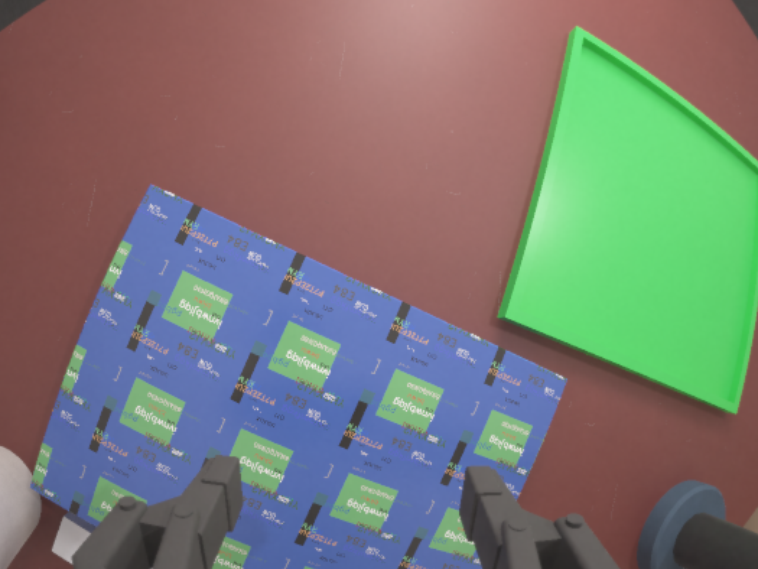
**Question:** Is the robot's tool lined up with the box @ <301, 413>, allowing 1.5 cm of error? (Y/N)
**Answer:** N.

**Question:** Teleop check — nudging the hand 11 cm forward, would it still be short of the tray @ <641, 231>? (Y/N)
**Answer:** Y.

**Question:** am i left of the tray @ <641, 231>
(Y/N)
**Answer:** Y.

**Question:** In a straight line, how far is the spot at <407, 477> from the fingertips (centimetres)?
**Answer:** About 10.9 cm.

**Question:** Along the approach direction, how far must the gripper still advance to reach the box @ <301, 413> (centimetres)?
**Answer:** Around 9.2 cm to go.

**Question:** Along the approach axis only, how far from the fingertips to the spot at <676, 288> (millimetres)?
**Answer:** About 175 mm.

